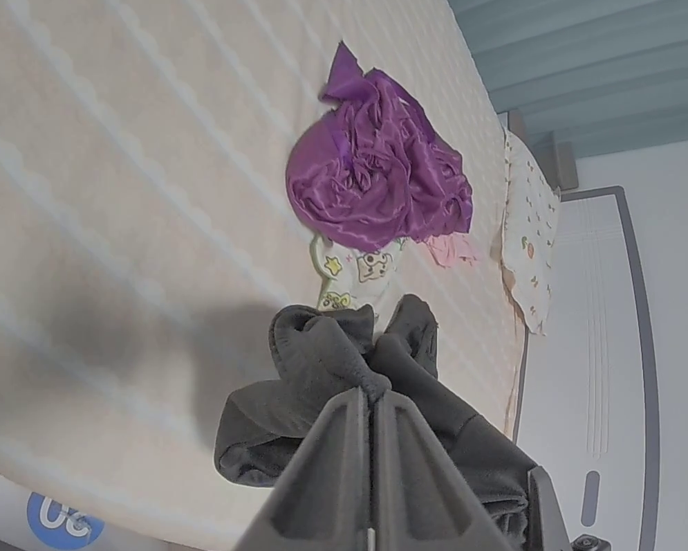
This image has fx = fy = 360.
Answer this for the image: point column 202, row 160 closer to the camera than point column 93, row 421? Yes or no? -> no
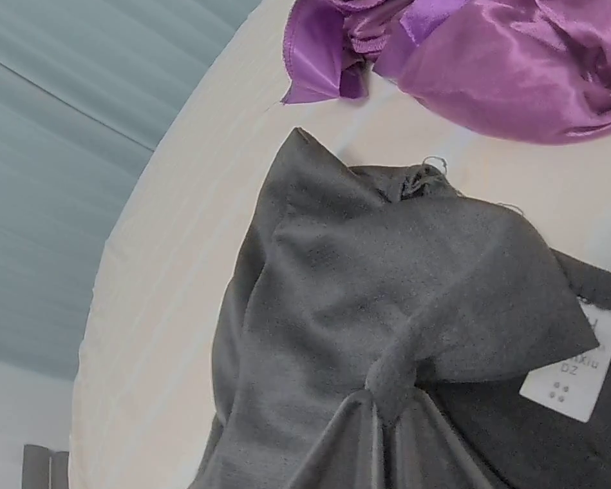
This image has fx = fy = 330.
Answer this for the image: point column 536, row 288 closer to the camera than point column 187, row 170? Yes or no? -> yes
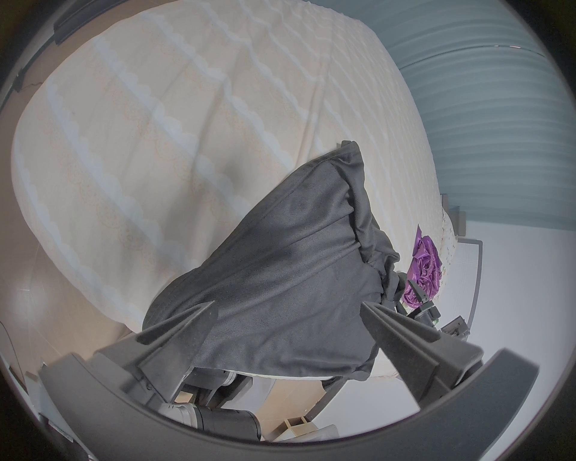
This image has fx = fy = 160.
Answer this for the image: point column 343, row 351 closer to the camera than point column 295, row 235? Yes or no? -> no
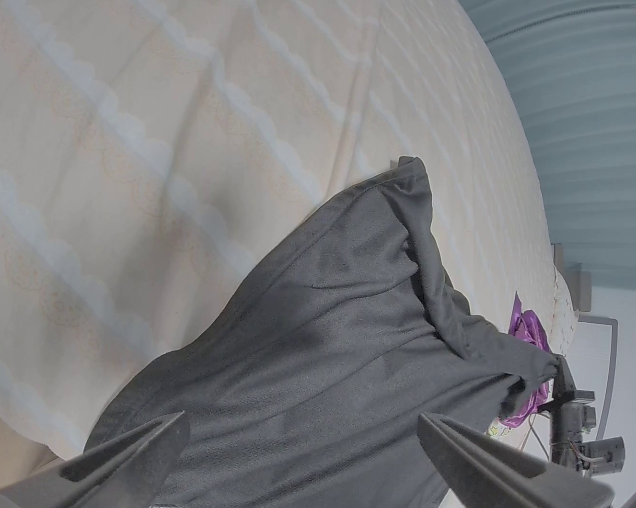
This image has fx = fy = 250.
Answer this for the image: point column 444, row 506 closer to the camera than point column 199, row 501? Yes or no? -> no
